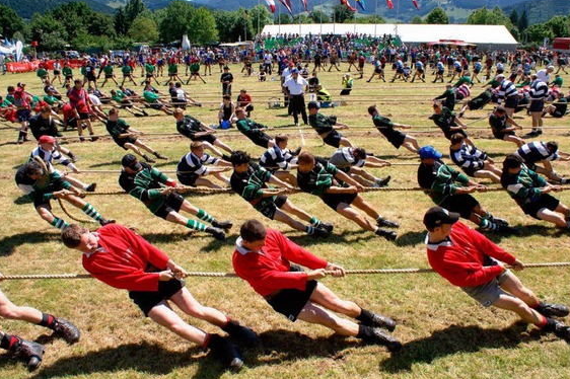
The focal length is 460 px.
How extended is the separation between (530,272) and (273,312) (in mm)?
3612

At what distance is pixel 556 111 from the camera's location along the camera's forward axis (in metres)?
16.8

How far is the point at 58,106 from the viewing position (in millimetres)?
18379

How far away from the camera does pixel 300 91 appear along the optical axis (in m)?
15.7

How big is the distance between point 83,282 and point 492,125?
9.85 m

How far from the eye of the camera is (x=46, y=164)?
8391 millimetres

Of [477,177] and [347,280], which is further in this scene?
[477,177]

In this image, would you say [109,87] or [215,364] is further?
[109,87]

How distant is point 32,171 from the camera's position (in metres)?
7.61

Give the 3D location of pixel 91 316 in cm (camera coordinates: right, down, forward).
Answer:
(-244, 161, 582)

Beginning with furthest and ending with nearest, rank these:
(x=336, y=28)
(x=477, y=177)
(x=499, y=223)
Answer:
(x=336, y=28), (x=477, y=177), (x=499, y=223)

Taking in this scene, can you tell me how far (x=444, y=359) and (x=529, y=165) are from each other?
5.32 m

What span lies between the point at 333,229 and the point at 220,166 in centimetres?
293

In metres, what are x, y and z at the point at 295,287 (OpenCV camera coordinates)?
(0.11, 0.99, 4.64)

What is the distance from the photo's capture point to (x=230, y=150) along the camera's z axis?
1205cm

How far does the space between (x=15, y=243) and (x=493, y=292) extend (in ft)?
24.8

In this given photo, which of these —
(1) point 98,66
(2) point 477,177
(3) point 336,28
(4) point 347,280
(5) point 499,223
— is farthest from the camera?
(3) point 336,28

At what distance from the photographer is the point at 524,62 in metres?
29.3

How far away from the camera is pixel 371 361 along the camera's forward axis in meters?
4.76

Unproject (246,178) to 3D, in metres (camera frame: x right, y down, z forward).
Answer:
(-0.63, -0.18, 7.59)

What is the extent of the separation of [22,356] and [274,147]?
5.80 m

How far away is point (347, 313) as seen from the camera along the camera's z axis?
4952 millimetres

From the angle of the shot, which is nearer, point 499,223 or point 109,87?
point 499,223
